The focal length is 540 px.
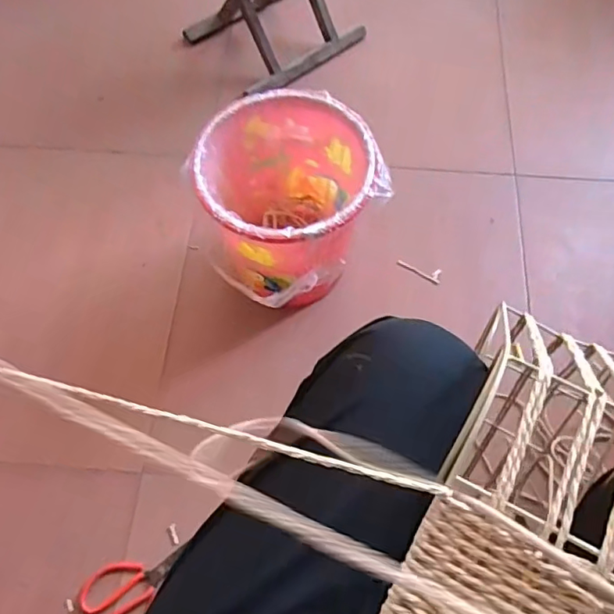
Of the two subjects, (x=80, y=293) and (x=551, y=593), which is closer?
(x=551, y=593)

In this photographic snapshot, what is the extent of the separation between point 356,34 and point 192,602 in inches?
44.58

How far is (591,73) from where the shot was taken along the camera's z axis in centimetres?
116.4

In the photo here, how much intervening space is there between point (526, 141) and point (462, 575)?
0.97 m

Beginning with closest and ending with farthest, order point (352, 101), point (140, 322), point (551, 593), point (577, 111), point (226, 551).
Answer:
point (551, 593) < point (226, 551) < point (140, 322) < point (577, 111) < point (352, 101)

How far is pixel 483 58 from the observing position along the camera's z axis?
1109 mm

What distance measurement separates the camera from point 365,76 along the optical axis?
120.4 centimetres

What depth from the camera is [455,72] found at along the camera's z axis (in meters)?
1.14

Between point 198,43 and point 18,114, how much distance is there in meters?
0.90

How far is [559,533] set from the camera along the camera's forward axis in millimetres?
283

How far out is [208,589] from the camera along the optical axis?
34.8cm

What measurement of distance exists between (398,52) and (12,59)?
3.956ft

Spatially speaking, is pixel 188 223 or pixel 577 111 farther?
pixel 577 111

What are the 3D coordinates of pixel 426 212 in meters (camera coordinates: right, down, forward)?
(0.223, -0.175, 1.011)

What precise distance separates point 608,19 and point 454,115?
0.46 meters

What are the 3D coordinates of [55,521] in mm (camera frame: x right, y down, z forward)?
(-353, 302, 766)

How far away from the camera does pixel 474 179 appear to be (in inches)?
40.54

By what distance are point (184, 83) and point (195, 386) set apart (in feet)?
2.16

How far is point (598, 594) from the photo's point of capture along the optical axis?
27.2 cm

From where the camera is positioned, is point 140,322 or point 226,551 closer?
point 226,551

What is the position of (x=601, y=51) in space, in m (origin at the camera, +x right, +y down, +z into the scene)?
(0.657, -0.570, 1.213)

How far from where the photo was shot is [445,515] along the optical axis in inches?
11.59

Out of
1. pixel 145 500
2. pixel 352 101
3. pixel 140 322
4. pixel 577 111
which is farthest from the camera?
pixel 352 101
